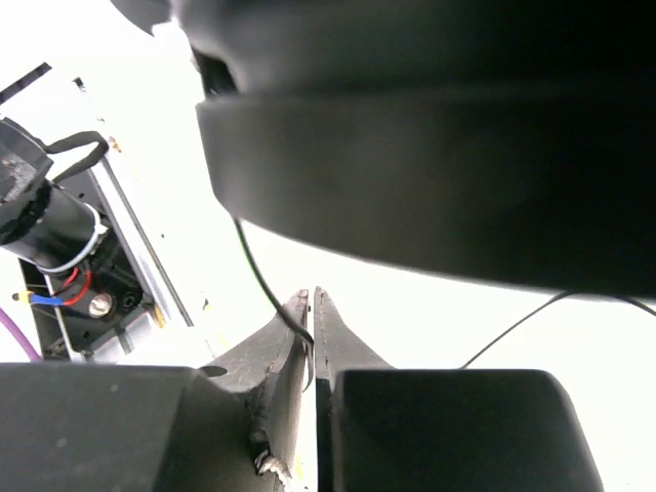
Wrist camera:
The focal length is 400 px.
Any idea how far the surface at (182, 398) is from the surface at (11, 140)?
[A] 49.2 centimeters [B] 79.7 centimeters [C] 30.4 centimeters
C
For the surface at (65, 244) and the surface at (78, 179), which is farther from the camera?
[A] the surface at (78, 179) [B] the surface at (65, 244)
A
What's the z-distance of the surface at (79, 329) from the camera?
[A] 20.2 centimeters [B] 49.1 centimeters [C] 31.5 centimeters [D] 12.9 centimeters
C
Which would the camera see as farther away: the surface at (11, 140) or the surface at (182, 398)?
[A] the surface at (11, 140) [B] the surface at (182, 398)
A
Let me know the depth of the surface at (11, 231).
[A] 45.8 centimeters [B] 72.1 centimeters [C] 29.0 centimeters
C
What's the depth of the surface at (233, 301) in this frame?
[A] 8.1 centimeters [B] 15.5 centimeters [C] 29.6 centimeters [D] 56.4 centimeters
C
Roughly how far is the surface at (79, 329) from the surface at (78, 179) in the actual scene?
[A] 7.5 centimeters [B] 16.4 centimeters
B
